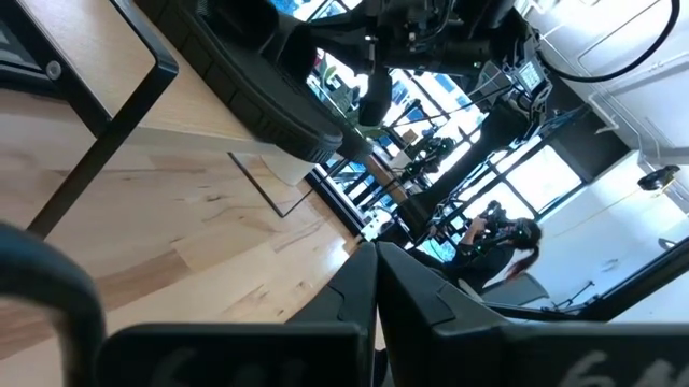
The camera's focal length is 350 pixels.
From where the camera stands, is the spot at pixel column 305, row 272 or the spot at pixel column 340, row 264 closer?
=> the spot at pixel column 305, row 272
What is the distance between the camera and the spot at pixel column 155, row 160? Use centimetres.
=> 40.1 cm
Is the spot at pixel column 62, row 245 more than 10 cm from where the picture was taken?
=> yep
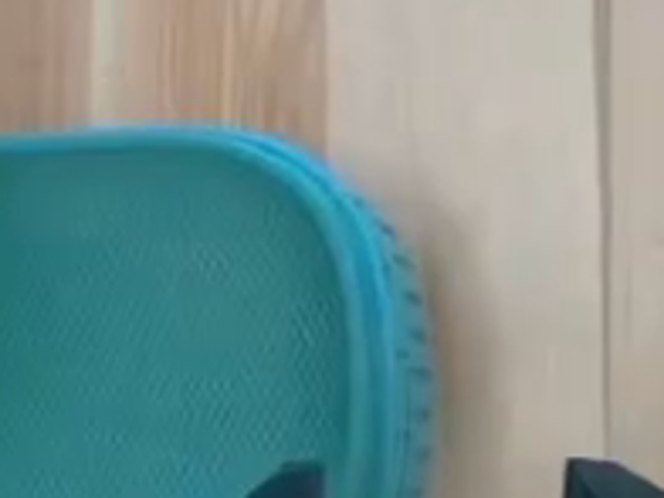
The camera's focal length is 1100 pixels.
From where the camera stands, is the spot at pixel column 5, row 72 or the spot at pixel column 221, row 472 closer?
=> the spot at pixel column 221, row 472
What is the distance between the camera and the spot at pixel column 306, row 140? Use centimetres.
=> 19.0 cm
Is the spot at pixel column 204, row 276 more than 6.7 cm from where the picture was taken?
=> yep
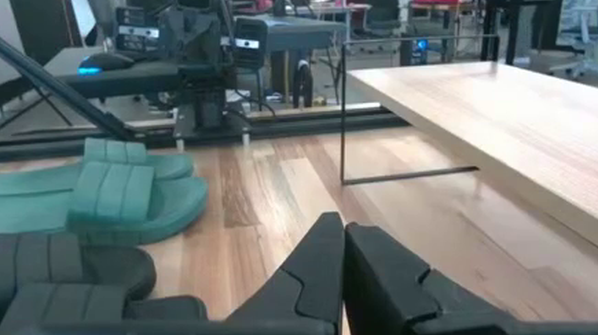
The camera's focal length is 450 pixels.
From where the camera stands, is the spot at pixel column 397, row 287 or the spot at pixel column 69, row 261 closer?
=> the spot at pixel column 397, row 287
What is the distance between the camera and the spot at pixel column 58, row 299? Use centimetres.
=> 28.8 cm
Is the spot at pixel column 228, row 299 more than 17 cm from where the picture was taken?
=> yep
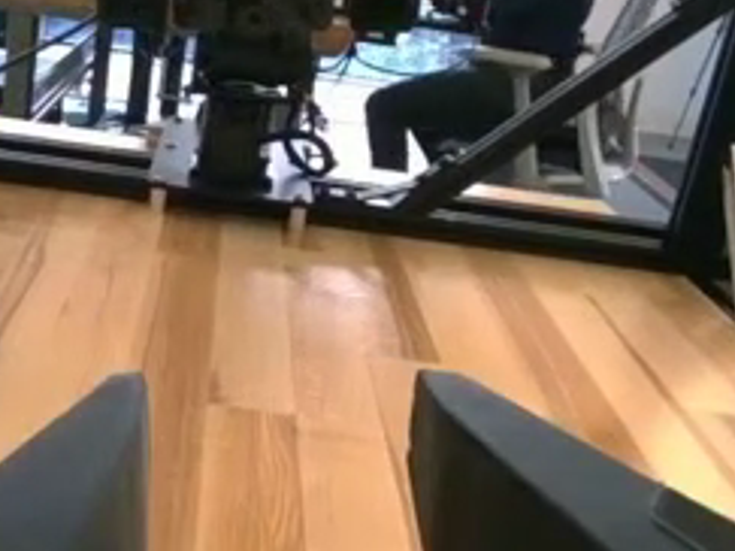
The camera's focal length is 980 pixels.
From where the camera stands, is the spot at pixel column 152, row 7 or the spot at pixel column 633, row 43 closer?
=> the spot at pixel column 152, row 7
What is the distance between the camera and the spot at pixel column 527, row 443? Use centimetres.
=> 8.7 cm
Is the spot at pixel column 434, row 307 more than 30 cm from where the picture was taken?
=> yep
